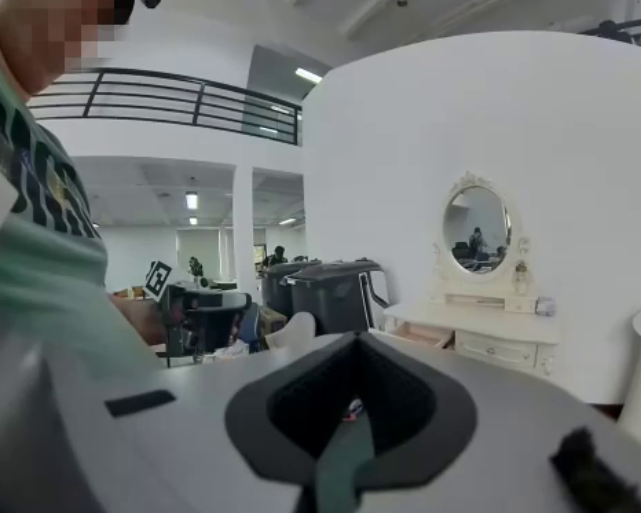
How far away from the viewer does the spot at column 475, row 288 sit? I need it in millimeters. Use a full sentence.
From where the picture was taken, the spot at column 475, row 288 is about 1110 millimeters away.
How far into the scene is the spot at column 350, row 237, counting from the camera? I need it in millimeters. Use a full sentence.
The spot at column 350, row 237 lies at roughly 2208 millimeters from the camera.
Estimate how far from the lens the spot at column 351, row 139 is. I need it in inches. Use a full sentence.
The distance from the camera to the spot at column 351, row 139 is 80.7 inches.
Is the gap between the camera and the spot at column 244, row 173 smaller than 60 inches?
Nope
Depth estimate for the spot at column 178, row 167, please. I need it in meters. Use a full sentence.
The camera is separated from the spot at column 178, row 167 by 2.857 meters.
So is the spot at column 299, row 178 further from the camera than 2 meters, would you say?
Yep
